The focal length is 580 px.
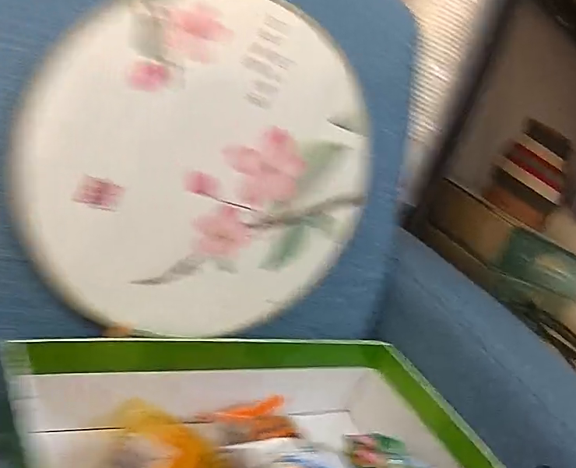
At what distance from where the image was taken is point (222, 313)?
341mm

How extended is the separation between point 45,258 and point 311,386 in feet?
0.703

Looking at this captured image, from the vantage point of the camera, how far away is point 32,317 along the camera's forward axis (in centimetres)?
28.8

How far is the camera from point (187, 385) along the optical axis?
0.340 metres

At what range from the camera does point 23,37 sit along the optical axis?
261 millimetres

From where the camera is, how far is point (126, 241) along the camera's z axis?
297 mm

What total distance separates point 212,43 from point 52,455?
0.239m

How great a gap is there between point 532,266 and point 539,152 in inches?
4.58

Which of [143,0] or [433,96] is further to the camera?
[433,96]

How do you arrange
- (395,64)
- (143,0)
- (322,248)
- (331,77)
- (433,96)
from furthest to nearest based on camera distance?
(433,96), (395,64), (322,248), (331,77), (143,0)

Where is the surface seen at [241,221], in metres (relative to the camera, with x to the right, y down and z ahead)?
(-0.026, -0.007, 0.328)

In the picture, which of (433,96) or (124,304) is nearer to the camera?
(124,304)

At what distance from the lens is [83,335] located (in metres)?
0.306

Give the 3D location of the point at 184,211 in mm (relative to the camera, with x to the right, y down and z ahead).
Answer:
(-55, -12, 308)

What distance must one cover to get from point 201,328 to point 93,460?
100 mm

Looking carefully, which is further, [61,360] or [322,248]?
[322,248]

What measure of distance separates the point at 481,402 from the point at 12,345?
29.4cm

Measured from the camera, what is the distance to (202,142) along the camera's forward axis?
0.300 metres

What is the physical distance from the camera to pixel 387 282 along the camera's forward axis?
44.5 centimetres

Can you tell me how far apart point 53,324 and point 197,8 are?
0.185m

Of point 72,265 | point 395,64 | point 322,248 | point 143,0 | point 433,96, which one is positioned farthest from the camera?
point 433,96

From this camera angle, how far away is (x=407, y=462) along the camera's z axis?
0.339 m

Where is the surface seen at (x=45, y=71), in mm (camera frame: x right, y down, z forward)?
(-110, -81, 250)
